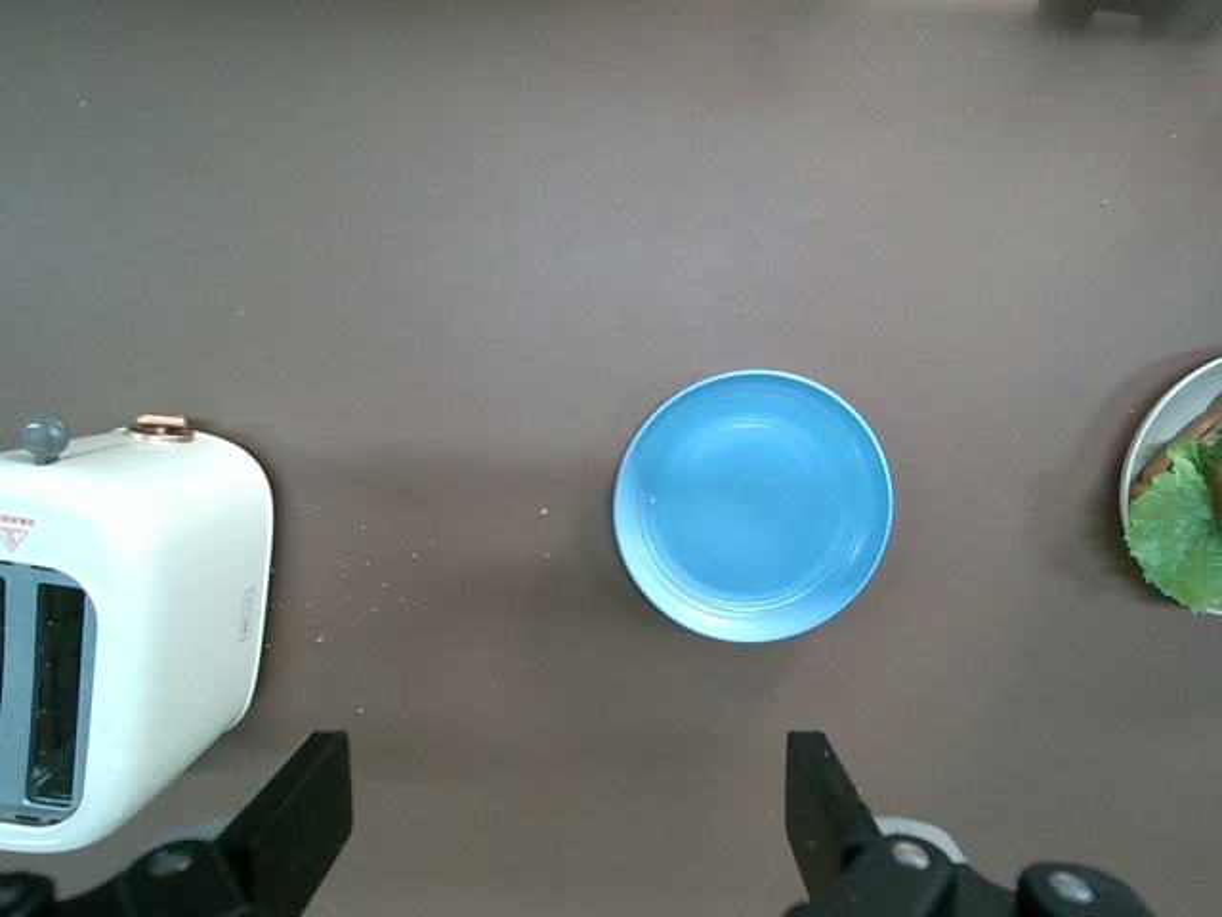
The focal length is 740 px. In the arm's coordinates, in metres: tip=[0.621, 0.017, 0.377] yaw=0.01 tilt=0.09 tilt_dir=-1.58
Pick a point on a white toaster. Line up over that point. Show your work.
White toaster: at (134, 533)
Going straight down, the gripper lands at: (604, 456)
Offset right in the image: about -0.249 m
Offset up in the image: about -0.011 m
Image right, in the arm's axes = (cos(yaw), sin(yaw)) = (cos(0.01), sin(0.01)) = (1.000, 0.010)
Image up, in the arm's axes = (-sin(yaw), cos(yaw)) = (-0.010, 1.000)
Move = offset right * image right + offset up * image up = -0.249 * (1.000, 0.010) + (-0.011) * (-0.010, 1.000) = (-0.249, -0.013) m
New position = tip + move = (0.621, 0.017) + (-0.249, -0.013) = (0.372, 0.004) m
Distance to move = sqrt((-0.249)^2 + (-0.013)^2) = 0.249 m
Already lined up (within 0.02 m)? 0.249 >= 0.02, so no
